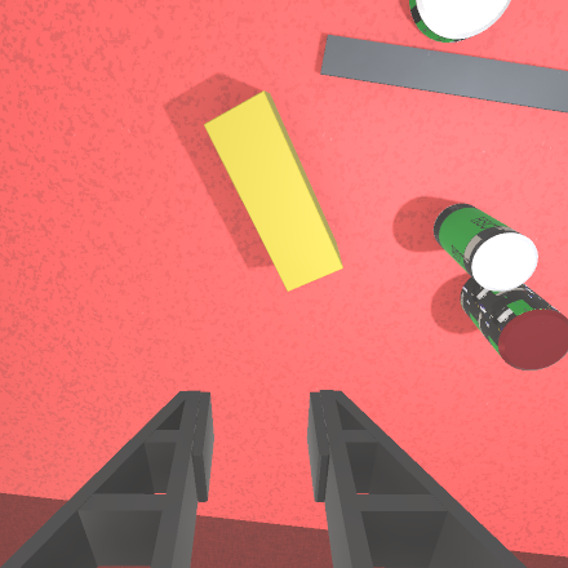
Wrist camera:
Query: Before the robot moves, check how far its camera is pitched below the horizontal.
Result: approximately 69 deg
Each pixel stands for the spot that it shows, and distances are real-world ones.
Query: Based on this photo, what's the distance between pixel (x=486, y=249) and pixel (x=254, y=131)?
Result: approximately 23 cm
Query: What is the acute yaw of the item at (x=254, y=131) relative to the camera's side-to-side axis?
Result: approximately 65 deg
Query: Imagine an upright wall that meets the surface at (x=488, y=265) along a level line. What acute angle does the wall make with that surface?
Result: approximately 90 deg
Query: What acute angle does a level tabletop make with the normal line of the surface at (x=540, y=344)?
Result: approximately 90 deg
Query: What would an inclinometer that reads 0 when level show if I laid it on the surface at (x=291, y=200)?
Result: approximately 0 deg
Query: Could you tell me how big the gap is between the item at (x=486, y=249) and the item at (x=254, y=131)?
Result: approximately 11 cm
